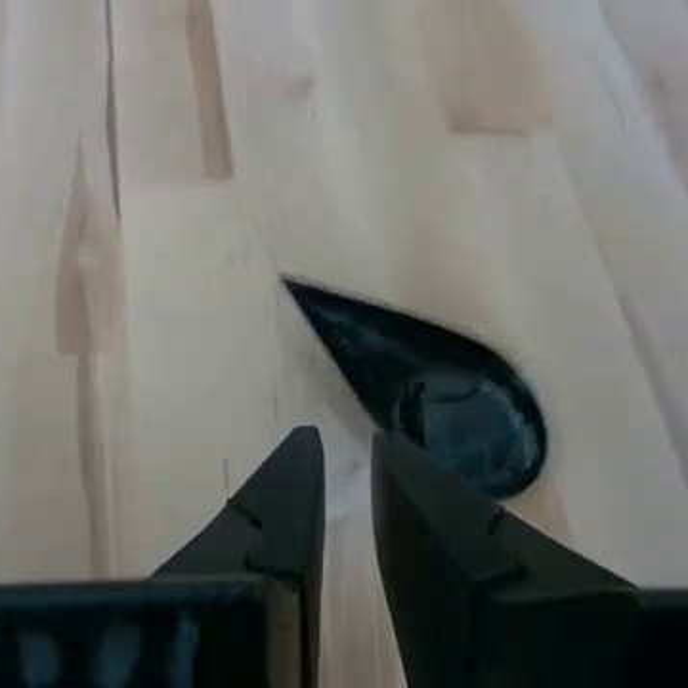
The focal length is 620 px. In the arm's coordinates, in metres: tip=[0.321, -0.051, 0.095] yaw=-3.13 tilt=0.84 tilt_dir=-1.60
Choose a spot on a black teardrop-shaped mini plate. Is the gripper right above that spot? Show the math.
Black teardrop-shaped mini plate: at (442, 392)
Going straight down, the gripper lands at: (320, 548)
Error right in the image ~ 0.040 m
Error up in the image ~ 0.048 m
Image right, in the arm's axes = (cos(yaw), sin(yaw)) = (cos(-3.13), sin(-3.13)) = (-1.000, -0.012)
Image up, in the arm's axes = (-sin(yaw), cos(yaw)) = (0.012, -1.000)
Move = error right * image right + error up * image up = 0.040 * (-1.000, -0.012) + 0.048 * (0.012, -1.000) = (-0.039, -0.048) m
New position = tip + move = (0.321, -0.051) + (-0.039, -0.048) = (0.282, -0.099) m
Length of the move = sqrt((-0.039)**2 + (-0.048)**2) = 0.062 m
Lined up (within 0.02 m)? 0.062 >= 0.02, so no
